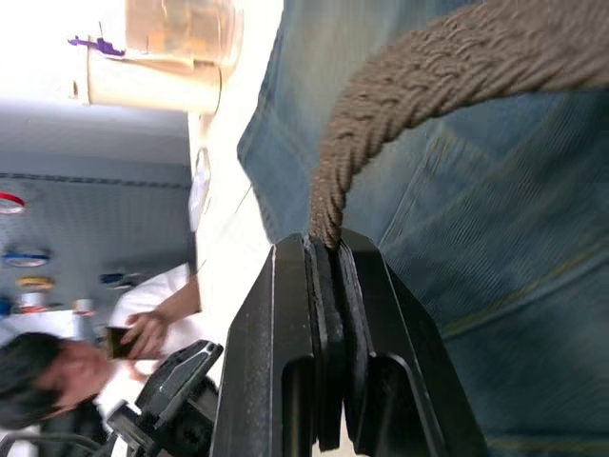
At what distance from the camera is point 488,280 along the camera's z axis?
4.96 inches

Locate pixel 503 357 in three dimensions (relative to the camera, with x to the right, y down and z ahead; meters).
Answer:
(0.065, 0.043, 0.119)

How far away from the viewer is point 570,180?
103 millimetres

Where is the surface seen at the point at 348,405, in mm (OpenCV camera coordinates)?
(8, 31, 63)

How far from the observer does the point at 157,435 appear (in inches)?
7.51

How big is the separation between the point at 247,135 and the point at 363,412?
1.185 feet

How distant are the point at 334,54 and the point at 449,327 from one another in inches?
7.12

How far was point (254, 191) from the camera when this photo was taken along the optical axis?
388 millimetres

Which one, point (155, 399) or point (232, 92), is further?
point (232, 92)

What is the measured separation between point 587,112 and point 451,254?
0.204ft

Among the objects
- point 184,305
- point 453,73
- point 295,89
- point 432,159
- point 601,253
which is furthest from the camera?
point 184,305

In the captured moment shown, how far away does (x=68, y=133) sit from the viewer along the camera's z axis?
2.773 ft

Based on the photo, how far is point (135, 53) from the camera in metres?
0.41

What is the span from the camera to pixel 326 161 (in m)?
0.07

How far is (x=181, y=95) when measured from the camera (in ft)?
1.65

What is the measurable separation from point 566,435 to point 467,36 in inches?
4.34

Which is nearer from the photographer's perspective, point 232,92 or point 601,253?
point 601,253

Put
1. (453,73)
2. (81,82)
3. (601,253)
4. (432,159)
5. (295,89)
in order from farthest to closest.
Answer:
(81,82), (295,89), (432,159), (601,253), (453,73)

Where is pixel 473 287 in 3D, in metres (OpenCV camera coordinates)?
(0.061, 0.022, 0.131)

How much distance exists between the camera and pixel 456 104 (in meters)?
0.06

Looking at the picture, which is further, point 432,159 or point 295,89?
point 295,89

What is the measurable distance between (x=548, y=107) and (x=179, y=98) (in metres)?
0.48
